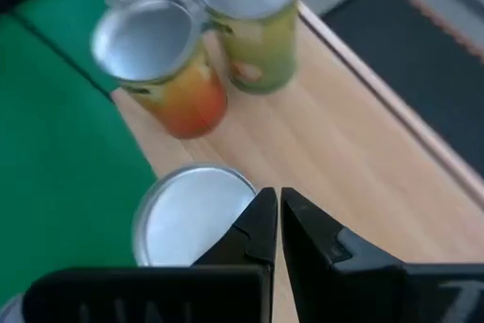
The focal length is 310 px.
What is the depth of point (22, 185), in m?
0.32
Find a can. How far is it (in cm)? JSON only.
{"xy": [148, 50], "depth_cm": 18.5}
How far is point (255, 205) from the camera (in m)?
0.09
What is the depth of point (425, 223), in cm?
22.5
